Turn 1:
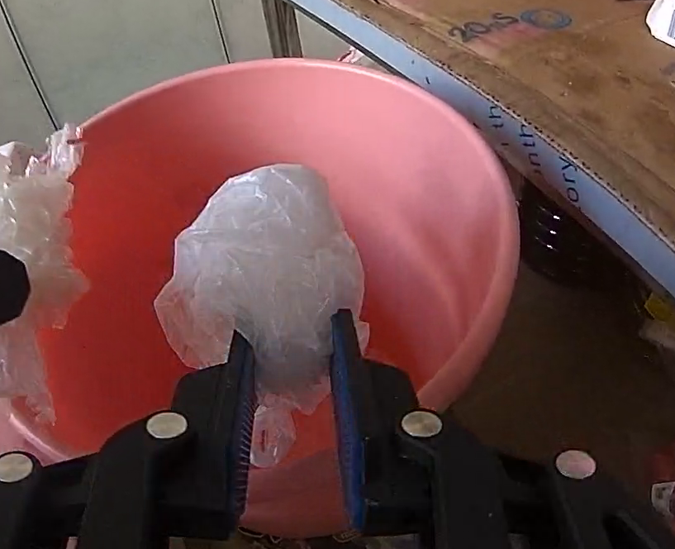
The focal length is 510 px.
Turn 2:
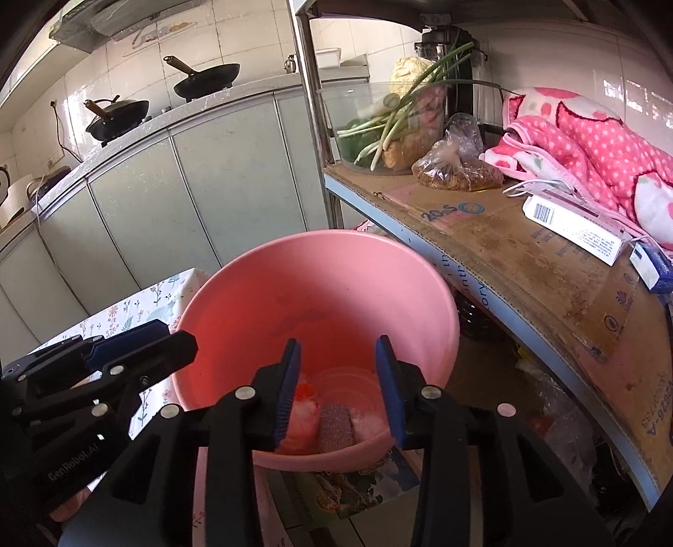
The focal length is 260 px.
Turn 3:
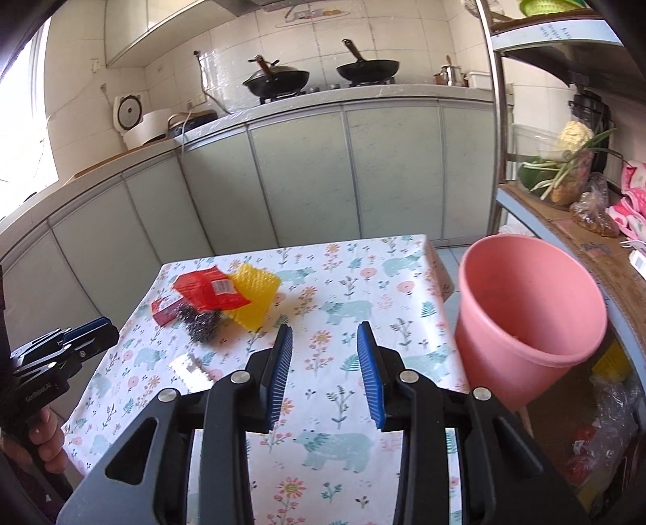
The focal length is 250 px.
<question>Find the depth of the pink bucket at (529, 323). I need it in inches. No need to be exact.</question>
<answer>12in</answer>
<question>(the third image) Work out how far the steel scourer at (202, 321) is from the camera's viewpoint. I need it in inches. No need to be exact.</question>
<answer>11in</answer>
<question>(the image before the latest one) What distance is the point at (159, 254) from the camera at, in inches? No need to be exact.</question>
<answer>34in</answer>
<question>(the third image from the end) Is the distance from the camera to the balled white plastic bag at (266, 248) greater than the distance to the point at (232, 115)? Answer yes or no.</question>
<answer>No</answer>
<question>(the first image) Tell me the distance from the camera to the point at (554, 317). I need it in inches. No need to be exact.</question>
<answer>21in</answer>
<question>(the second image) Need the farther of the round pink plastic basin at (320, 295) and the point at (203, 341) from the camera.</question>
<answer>The round pink plastic basin at (320, 295)</answer>
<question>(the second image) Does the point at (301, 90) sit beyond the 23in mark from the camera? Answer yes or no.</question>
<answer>Yes</answer>
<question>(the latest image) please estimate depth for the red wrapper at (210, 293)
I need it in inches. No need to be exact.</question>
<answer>10in</answer>
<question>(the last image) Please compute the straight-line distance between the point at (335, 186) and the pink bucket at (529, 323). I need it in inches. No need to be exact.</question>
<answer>35in</answer>
